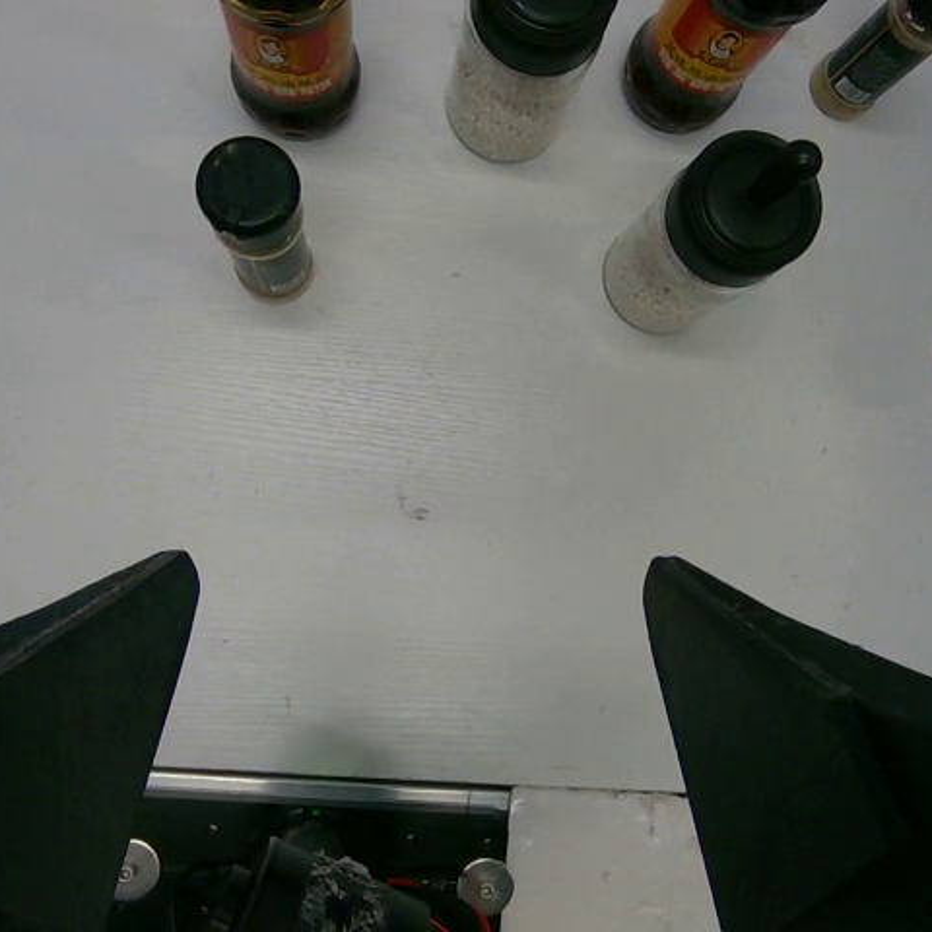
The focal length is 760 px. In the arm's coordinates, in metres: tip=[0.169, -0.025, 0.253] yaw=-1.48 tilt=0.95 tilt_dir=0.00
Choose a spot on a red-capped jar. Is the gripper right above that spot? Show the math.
Red-capped jar: pixel (294, 53)
Going straight down, the gripper lands at: (378, 539)
Gap right in the image ≈ -0.041 m
Gap up in the image ≈ 0.209 m
Image right, in the arm's axes = (cos(yaw), sin(yaw)) = (cos(-1.48), sin(-1.48)) = (0.091, -0.996)
Image up, in the arm's axes = (-sin(yaw), cos(yaw)) = (0.996, 0.091)
Move = gap right · image right + gap up · image up = -0.041 · (0.091, -0.996) + 0.209 · (0.996, 0.091) = (0.204, 0.060) m
New position = tip + move = (0.169, -0.025) + (0.204, 0.060) = (0.373, 0.035) m
Length of the move = √(0.204² + 0.060²) = 0.213 m
Lined up (within 0.02 m)? 0.213 ≥ 0.02, so no
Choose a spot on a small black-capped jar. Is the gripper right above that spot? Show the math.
Small black-capped jar: pixel (247, 175)
Going straight down, the gripper lands at: (378, 539)
Gap right in the image ≈ -0.056 m
Gap up in the image ≈ 0.142 m
Image right, in the arm's axes = (cos(yaw), sin(yaw)) = (cos(-1.48), sin(-1.48)) = (0.091, -0.996)
Image up, in the arm's axes = (-sin(yaw), cos(yaw)) = (0.996, 0.091)
Move = gap right · image right + gap up · image up = -0.056 · (0.091, -0.996) + 0.142 · (0.996, 0.091) = (0.136, 0.069) m
New position = tip + move = (0.169, -0.025) + (0.136, 0.069) = (0.305, 0.044) m
Length of the move = √(0.136² + 0.069²) = 0.153 m
Lined up (within 0.02 m)? 0.153 ≥ 0.02, so no
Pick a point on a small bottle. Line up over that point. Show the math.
Small bottle: pixel (738, 214)
Going straight down, the gripper lands at: (378, 539)
Gap right in the image ≈ 0.141 m
Gap up in the image ≈ 0.135 m
Image right, in the arm's axes = (cos(yaw), sin(yaw)) = (cos(-1.48), sin(-1.48)) = (0.091, -0.996)
Image up, in the arm's axes = (-sin(yaw), cos(yaw)) = (0.996, 0.091)
Move = gap right · image right + gap up · image up = 0.141 · (0.091, -0.996) + 0.135 · (0.996, 0.091) = (0.147, -0.128) m
New position = tip + move = (0.169, -0.025) + (0.147, -0.128) = (0.316, -0.153) m
Length of the move = √(0.147² + (-0.128)²) = 0.195 m
Lined up before moving (within 0.02 m)? 0.195 ≥ 0.02, so no
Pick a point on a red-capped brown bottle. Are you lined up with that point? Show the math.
Red-capped brown bottle: pixel (692, 59)
Going straight down, the gripper lands at: (378, 539)
Gap right in the image ≈ 0.146 m
Gap up in the image ≈ 0.234 m
Image right, in the arm's axes = (cos(yaw), sin(yaw)) = (cos(-1.48), sin(-1.48)) = (0.091, -0.996)
Image up, in the arm's axes = (-sin(yaw), cos(yaw)) = (0.996, 0.091)
Move = gap right · image right + gap up · image up = 0.146 · (0.091, -0.996) + 0.234 · (0.996, 0.091) = (0.246, -0.124) m
New position = tip + move = (0.169, -0.025) + (0.246, -0.124) = (0.415, -0.149) m
Length of the move = √(0.246² + (-0.124)²) = 0.275 m
Lined up (within 0.02 m)? 0.275 ≥ 0.02, so no
